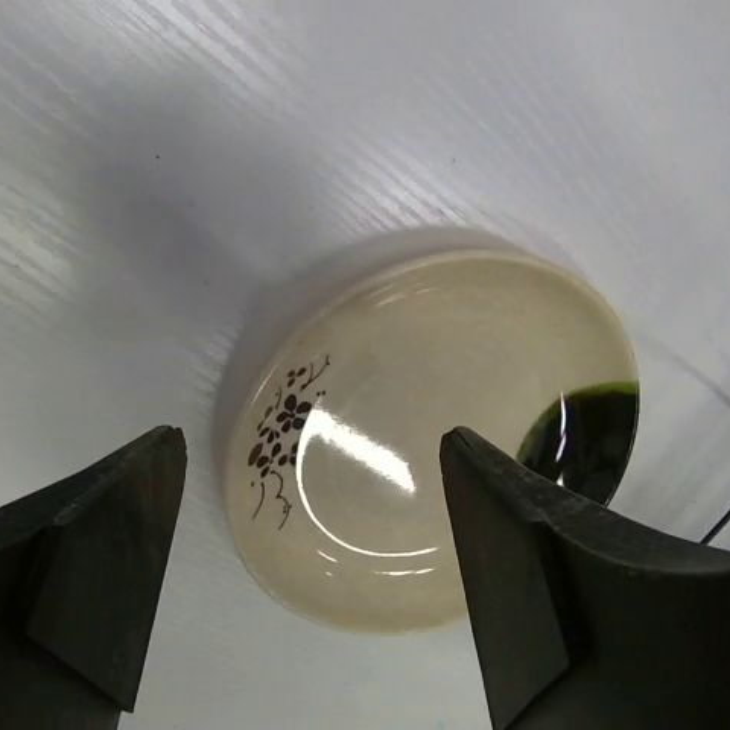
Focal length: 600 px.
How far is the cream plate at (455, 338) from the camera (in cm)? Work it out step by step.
Real size ≈ 14.9 cm
Edge pixels: (284, 602), (534, 258)
Size in pixels = sqrt((534 - 284)^2 + (602 - 258)^2) = 425 px
Depth = focal length * real size / size in pixels = 600 * 14.9 / 425 = 21.0 cm
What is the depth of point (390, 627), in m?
0.237
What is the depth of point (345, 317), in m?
0.187
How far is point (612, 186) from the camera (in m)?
0.197
